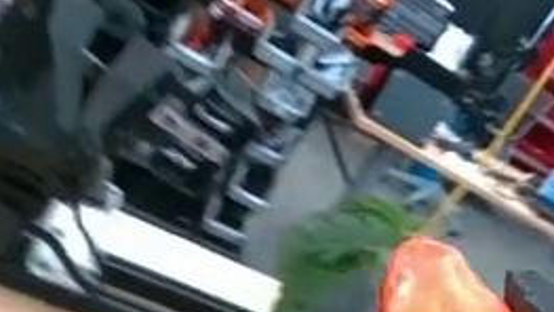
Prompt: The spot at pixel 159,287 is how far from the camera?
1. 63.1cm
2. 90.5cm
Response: 1. 63.1cm

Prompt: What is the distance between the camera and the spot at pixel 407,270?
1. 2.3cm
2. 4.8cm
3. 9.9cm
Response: 3. 9.9cm

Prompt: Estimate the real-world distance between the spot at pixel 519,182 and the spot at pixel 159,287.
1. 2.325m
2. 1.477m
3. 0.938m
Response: 1. 2.325m

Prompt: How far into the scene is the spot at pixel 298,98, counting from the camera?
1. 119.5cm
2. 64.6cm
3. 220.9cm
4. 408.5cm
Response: 3. 220.9cm

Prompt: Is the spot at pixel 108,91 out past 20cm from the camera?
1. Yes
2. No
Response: 1. Yes

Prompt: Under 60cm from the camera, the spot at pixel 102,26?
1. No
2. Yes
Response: 2. Yes

